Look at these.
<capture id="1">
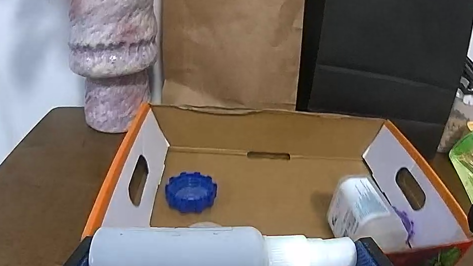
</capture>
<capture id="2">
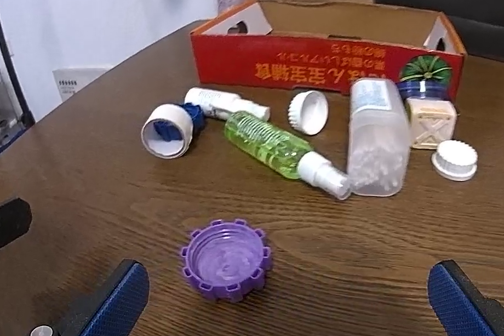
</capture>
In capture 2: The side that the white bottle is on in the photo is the right.
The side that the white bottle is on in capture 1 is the left.
